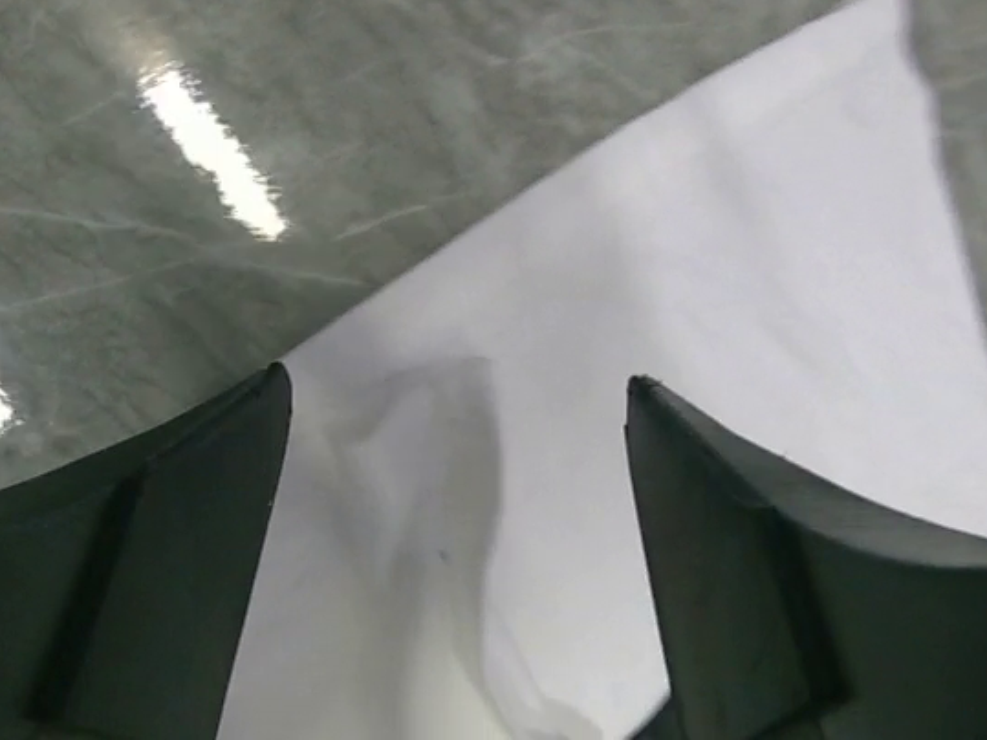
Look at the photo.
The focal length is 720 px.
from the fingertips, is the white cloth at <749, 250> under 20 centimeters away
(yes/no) yes
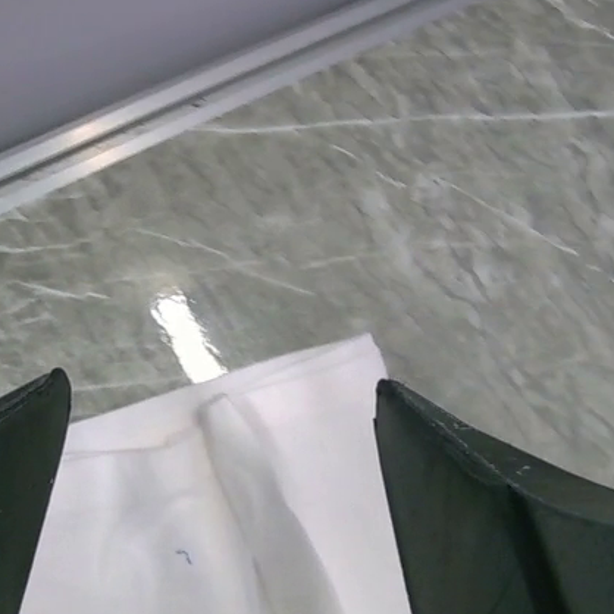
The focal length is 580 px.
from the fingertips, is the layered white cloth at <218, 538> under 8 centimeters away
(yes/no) no
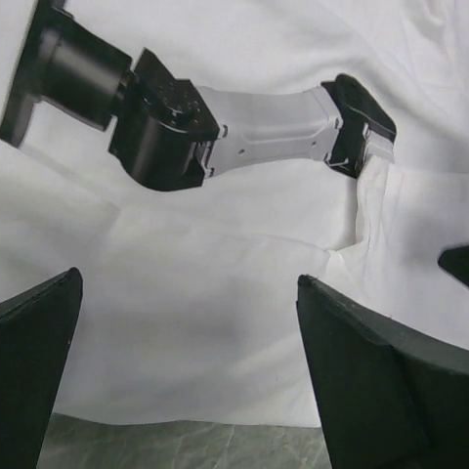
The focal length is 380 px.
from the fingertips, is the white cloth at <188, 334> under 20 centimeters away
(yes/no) yes
